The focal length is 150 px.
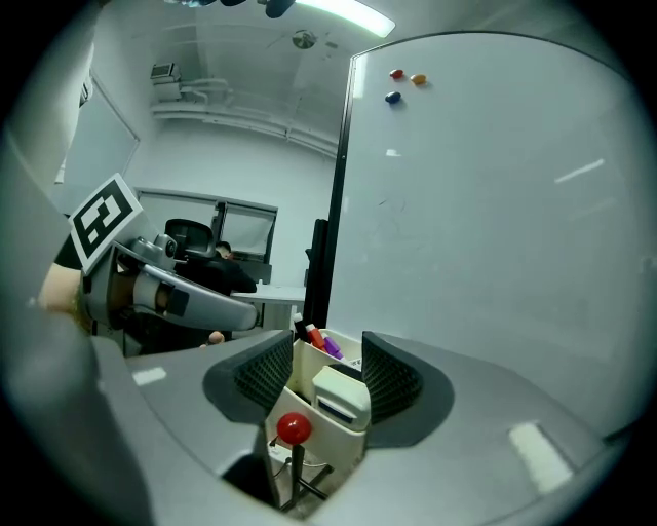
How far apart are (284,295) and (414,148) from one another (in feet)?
5.152

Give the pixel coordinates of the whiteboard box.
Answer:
[341,448]

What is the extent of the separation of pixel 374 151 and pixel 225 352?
28.2 cm

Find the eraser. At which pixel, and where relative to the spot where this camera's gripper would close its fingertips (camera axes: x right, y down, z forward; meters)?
(339,396), offset (0.015, 0.049, -0.015)

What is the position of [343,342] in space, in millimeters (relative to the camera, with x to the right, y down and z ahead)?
(20, 117, 195)

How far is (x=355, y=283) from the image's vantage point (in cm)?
20.4

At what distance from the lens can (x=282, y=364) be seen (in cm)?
8.0

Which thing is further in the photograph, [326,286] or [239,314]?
[326,286]

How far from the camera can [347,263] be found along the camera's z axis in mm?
215

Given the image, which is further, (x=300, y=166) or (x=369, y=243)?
(x=300, y=166)

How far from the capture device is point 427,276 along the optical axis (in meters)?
0.153

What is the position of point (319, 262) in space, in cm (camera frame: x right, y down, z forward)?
(-1.3, 0.8, 23.6)

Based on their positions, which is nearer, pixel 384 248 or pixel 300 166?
pixel 384 248

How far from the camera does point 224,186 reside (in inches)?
67.81

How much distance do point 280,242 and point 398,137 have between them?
6.565ft

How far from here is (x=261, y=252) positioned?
2.204m

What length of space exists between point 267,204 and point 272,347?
7.145 feet

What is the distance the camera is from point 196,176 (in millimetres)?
1552

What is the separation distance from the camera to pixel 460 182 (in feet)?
0.449

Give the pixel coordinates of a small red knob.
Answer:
[296, 428]
